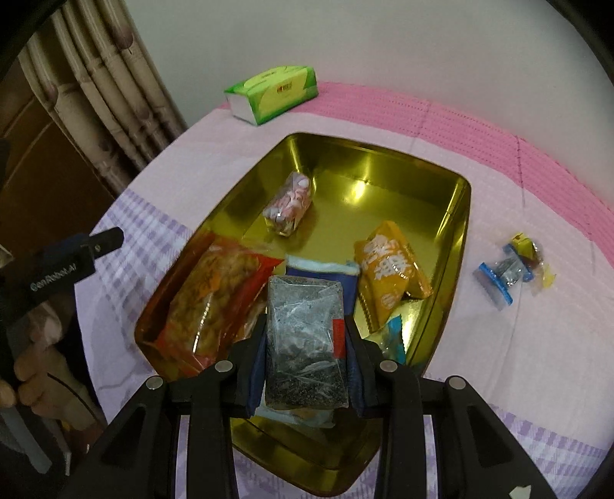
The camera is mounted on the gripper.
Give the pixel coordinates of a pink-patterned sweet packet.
[289, 207]
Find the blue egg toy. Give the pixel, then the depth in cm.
Not in the image
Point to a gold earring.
Not in view
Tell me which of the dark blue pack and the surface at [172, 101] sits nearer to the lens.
dark blue pack
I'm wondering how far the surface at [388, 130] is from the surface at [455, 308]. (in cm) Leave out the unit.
23.9
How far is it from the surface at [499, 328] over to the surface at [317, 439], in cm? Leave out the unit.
16.0
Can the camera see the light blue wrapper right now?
Yes
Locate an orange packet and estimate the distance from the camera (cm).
[391, 274], 14.0 centimeters
